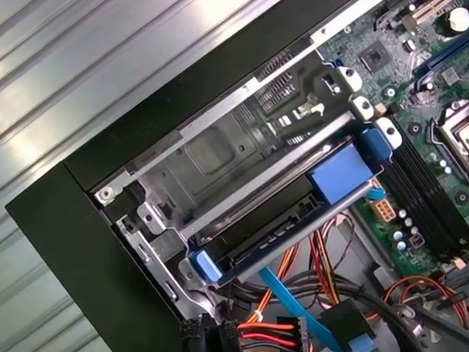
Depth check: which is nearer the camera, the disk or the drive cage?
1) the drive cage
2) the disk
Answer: 2
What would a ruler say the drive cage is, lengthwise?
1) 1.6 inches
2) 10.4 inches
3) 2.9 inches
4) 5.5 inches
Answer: 4
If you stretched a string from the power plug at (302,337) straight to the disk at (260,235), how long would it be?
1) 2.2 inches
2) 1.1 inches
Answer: 1
